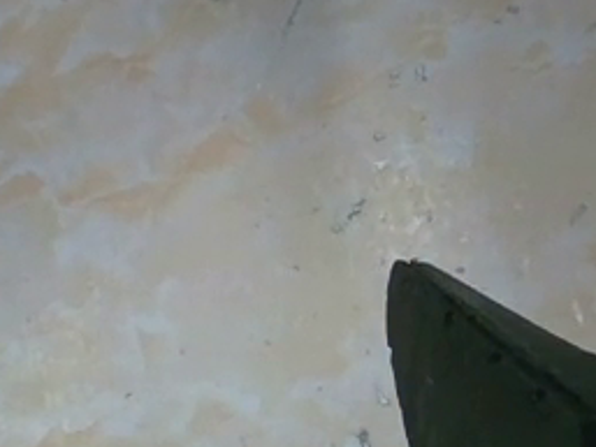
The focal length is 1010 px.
**What's the camera depth reading for the point at (513, 26), in cm?**
About 26.7 cm from the camera.

**What's the camera depth reading for the point at (400, 191), in cm?**
About 27.1 cm from the camera.

**What's the camera depth reading for the point at (349, 436), in cm?**
About 28.4 cm from the camera.

**What's the camera depth reading for the point at (267, 142), in cm?**
About 25.7 cm from the camera.

